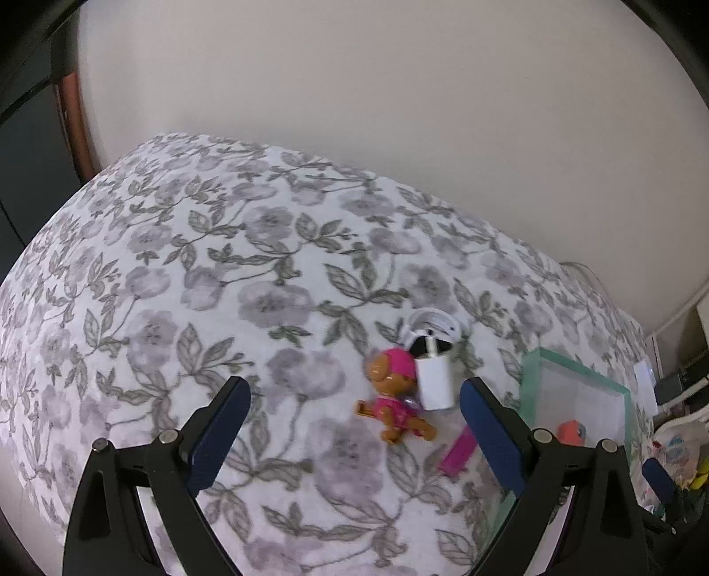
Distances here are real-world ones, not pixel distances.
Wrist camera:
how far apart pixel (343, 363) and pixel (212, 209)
27.2 centimeters
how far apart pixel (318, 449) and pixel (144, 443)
15.8 centimeters
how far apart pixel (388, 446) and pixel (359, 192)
33.5 centimeters
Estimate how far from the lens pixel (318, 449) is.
19.5 centimeters
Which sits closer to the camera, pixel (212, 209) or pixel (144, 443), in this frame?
Pixel (144, 443)
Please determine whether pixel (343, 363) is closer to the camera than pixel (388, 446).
No
